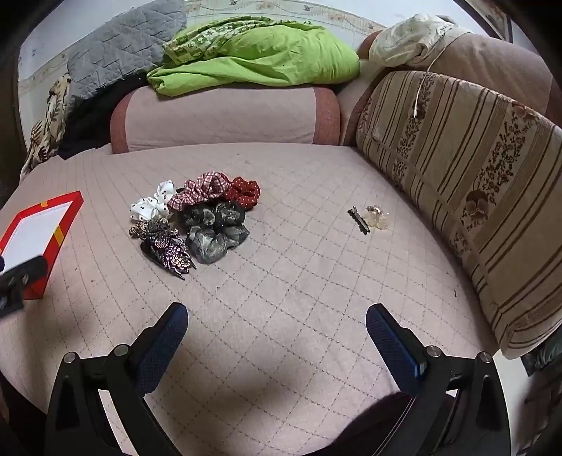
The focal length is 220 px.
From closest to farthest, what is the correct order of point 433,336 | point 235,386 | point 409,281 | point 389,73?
point 235,386 → point 433,336 → point 409,281 → point 389,73

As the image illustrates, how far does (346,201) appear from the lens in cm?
40.2

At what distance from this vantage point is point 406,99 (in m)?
0.381

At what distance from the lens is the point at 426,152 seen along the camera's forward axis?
13.82 inches

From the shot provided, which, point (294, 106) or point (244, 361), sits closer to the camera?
point (244, 361)

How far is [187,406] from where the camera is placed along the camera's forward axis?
5.69 inches

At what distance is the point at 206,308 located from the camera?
222mm

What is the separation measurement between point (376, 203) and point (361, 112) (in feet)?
1.329

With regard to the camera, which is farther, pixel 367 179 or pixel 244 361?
pixel 367 179

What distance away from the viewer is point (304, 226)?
13.27 inches

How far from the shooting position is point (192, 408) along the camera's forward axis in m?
0.144

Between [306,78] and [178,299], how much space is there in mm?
696

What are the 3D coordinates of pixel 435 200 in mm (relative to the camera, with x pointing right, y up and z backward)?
(314, 82, -339)

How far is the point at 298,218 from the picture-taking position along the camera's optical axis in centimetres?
34.9

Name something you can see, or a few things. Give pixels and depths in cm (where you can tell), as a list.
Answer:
- pink bolster (225, 116): 55.7 cm
- black clip (359, 220): 35.3 cm
- striped back cushion (474, 182)
- green blanket (260, 60): 47.3 cm

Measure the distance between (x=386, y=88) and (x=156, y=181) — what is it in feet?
2.199

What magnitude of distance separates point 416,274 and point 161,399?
1.177ft

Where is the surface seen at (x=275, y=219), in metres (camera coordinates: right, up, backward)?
(-0.002, 0.035, -0.343)
